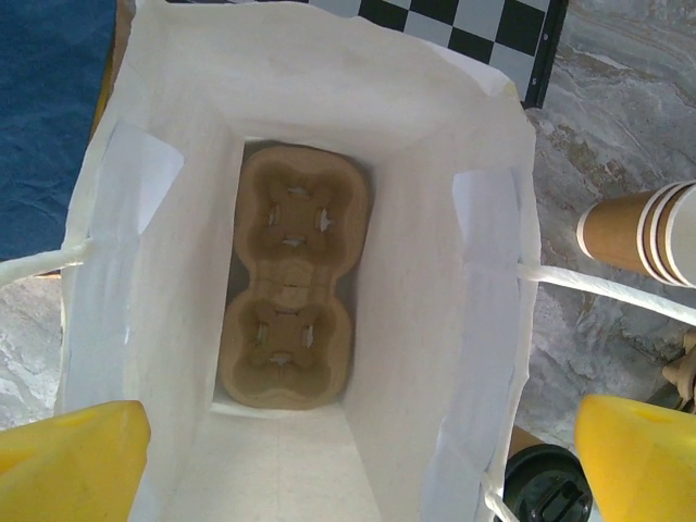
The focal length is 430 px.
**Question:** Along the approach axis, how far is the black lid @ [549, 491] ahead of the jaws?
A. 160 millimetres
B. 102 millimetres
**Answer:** A. 160 millimetres

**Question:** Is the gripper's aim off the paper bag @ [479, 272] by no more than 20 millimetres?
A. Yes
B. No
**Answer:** B. No

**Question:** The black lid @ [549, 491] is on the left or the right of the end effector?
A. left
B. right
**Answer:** B. right

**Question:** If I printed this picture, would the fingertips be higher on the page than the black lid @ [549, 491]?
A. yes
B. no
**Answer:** A. yes

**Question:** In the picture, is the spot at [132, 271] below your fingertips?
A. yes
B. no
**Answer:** B. no

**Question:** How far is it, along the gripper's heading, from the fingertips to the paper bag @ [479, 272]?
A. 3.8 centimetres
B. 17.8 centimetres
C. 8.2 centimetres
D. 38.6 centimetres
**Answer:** C. 8.2 centimetres

